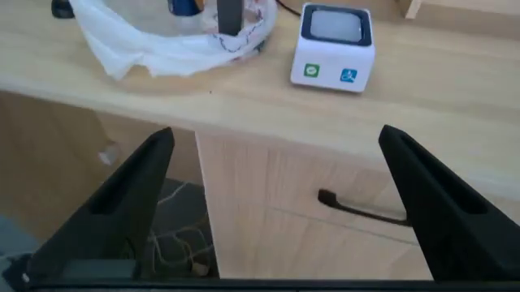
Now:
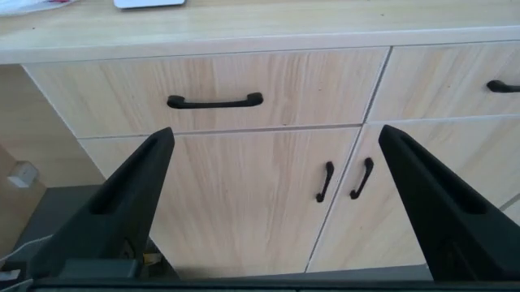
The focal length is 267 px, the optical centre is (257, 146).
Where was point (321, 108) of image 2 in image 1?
hidden
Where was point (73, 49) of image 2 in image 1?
[253, 131]
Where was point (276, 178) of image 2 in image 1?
[376, 268]
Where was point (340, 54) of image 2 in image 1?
out of view
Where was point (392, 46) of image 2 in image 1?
out of view
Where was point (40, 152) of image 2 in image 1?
[130, 139]
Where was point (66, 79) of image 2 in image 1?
[229, 150]
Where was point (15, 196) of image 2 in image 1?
[99, 171]
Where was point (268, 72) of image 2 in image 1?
hidden
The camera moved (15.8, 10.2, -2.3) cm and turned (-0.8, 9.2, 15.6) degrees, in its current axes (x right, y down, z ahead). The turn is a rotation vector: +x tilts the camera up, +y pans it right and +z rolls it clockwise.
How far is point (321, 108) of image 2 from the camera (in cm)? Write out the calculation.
Same point in image 1: hidden, so can't triangulate
Depth by eye ≈ 41.4 cm
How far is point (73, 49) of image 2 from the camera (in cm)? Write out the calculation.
Same point in image 1: (253, 131)
Lens distortion: small
Without the rotation = (253, 131) rotated by (0.8, -9.2, -15.6) degrees = (206, 135)
Parallax in x = 206 − 73 = 133 px
Pixels from centre = 206 − 257 = -51 px
Depth = (focal length × move right − pixels from centre × move ahead) / parallax = (267 × 15.8 − (-51) × (-2.3)) / 133 = (4218.6 − 117.3) / 133 = 4101.3 / 133 = 30.8 cm
